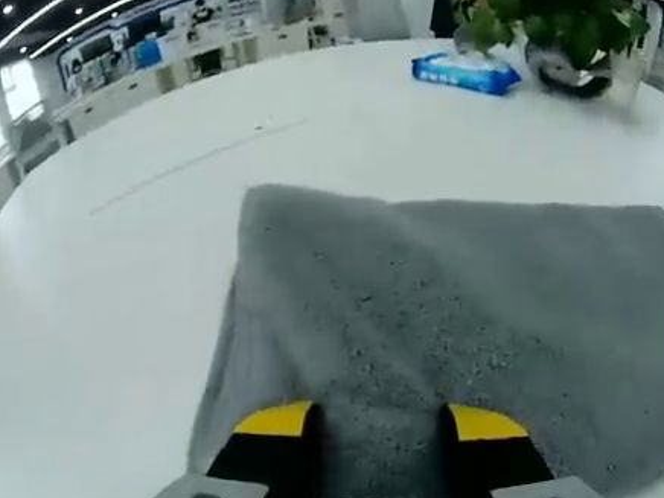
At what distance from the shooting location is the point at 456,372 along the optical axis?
11.0 centimetres

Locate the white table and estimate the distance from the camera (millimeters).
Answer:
[105, 270], 215 millimeters

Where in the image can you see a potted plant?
(562, 11)

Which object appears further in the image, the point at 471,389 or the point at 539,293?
the point at 539,293

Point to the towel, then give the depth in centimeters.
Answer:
(471, 316), 12.2 centimeters

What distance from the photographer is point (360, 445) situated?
0.316 feet

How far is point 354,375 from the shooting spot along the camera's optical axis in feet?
0.378

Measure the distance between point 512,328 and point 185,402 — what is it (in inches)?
6.07

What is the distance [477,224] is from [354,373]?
0.099 metres

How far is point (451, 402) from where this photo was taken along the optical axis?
0.102m

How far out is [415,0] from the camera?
233.7 cm

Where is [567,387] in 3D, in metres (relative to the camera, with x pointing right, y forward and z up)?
(0.093, 0.095, -0.055)

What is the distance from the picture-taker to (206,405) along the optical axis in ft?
0.427

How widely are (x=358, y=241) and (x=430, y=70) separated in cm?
43.7

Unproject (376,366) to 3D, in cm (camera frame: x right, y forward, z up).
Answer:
(1.6, 11.5, -4.4)

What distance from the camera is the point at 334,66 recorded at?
596 mm

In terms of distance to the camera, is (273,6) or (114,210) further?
(273,6)

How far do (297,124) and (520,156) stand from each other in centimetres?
24.2

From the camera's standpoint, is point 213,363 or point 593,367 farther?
point 213,363

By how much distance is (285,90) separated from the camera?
48.6 centimetres
